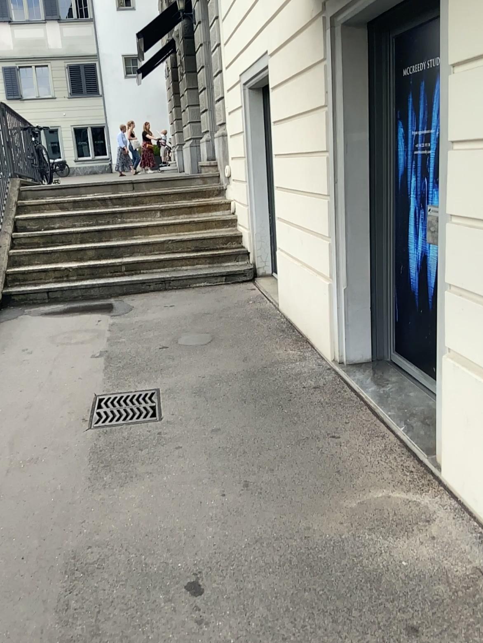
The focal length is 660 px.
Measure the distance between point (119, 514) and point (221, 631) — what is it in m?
0.87

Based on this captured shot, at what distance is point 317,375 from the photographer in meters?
4.29

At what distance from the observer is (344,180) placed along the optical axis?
164 inches

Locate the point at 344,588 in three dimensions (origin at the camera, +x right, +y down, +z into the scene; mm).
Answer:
(342, 885, 2190)

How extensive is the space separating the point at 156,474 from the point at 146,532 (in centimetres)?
51

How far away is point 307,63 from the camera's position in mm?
4398

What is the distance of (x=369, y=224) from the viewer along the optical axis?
424 centimetres

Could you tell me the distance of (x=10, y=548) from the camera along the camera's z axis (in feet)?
8.34

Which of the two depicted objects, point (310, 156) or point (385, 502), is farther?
point (310, 156)

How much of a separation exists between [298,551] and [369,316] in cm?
223

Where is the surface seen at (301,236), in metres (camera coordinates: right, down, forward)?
(0.45, -0.63, 4.92)

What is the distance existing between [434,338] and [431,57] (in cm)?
148

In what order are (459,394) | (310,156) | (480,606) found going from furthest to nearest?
(310,156)
(459,394)
(480,606)

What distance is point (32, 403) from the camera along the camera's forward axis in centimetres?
412

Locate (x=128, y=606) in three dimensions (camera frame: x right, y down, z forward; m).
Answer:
(-0.37, 0.94, 2.16)

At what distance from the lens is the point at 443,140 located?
245 centimetres

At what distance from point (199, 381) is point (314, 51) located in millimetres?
2260

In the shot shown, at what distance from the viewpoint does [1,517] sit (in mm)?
2777

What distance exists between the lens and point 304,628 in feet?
6.61

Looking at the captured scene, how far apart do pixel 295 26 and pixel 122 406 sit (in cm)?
287

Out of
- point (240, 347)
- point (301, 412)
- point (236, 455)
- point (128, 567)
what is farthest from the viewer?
point (240, 347)

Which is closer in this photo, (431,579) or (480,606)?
(480,606)
